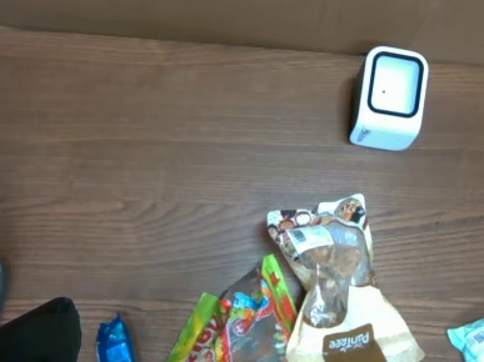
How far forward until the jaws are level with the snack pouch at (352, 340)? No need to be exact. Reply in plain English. Approx. 0.27 m.
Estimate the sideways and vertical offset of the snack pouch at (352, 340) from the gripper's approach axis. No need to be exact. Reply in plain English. Shift 0.07 m to the right and 0.31 m down.
